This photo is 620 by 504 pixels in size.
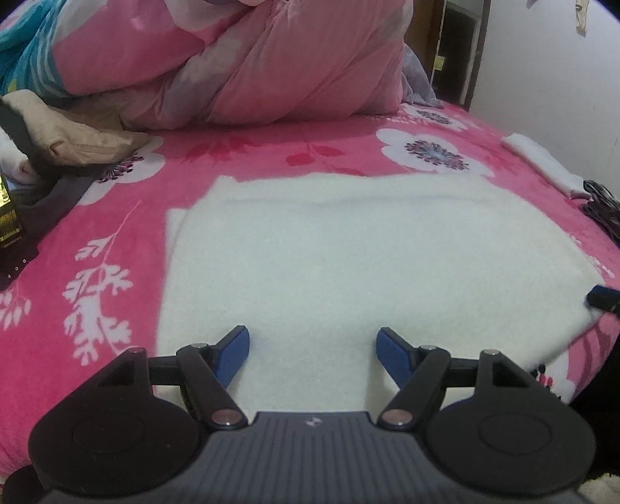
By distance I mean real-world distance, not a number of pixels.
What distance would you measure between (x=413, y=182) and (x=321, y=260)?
0.661 ft

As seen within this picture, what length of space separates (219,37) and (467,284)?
0.48 meters

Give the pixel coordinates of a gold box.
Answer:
(7,217)

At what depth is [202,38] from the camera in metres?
0.33

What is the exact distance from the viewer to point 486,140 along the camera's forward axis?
685mm

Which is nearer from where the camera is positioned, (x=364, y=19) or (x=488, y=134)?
(x=364, y=19)

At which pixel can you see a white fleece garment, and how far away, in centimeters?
(348,252), 21.3 centimeters

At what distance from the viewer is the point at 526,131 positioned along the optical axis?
4.170 ft

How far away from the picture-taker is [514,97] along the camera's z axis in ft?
4.18

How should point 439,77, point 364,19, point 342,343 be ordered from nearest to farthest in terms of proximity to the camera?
point 342,343 < point 364,19 < point 439,77

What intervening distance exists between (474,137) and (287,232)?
0.74 metres

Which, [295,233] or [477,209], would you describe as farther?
[477,209]

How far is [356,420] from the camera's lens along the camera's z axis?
0.200 feet

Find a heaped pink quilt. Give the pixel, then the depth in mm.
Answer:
(251, 66), 377 mm

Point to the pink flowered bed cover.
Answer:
(290, 151)

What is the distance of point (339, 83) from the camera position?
1.562 feet

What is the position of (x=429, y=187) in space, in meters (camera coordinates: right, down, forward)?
(0.141, -0.095, 0.319)

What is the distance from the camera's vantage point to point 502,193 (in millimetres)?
316

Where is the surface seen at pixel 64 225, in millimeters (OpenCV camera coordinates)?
(-306, -52, 264)

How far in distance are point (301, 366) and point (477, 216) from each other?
0.24 meters

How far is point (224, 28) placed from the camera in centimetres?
33.2
